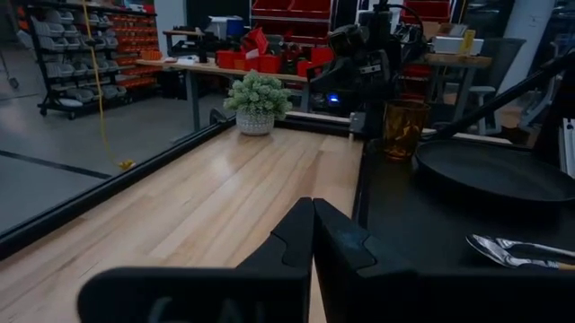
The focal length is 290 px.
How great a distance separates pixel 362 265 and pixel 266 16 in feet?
13.63

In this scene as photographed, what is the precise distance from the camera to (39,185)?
2.30 meters

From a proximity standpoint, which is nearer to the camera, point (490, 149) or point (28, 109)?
point (490, 149)

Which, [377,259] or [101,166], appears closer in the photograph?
[377,259]

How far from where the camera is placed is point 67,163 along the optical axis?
2646mm

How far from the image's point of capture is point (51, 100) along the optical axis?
385.8 centimetres

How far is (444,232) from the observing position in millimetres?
383

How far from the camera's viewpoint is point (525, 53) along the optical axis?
3605mm

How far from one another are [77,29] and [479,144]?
4.90 m

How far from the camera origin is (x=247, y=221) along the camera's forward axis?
0.38 meters

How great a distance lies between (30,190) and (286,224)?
2.94m

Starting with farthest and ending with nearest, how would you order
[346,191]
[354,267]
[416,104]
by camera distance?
1. [416,104]
2. [346,191]
3. [354,267]

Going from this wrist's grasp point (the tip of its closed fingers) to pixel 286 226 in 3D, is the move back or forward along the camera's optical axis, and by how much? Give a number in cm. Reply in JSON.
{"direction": "back", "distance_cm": 3.0}

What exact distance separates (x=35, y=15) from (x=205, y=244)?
4.74 meters

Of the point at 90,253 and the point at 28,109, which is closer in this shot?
the point at 90,253

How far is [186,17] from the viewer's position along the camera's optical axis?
14.750 feet

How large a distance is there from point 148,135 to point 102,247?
3495mm

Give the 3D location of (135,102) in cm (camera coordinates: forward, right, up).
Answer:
(482.3, -258.0, 102.6)

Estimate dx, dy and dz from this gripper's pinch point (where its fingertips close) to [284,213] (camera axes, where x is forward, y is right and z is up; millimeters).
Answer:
(297, -18, -49)

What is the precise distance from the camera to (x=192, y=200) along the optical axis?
1.383 ft

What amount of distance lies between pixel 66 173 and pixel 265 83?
2.63 metres

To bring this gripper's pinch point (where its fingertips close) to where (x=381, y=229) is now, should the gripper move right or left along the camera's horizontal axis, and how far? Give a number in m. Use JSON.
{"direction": "right", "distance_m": 0.111}

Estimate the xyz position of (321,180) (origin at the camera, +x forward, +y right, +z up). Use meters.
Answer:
(0.508, 0.055, -0.029)

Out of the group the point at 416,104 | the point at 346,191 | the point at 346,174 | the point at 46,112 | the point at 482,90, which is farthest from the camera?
the point at 46,112

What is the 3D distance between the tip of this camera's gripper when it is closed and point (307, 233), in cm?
3.4

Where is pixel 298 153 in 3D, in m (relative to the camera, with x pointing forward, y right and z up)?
(0.615, 0.019, 0.022)

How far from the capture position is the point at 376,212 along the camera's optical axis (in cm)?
42.2
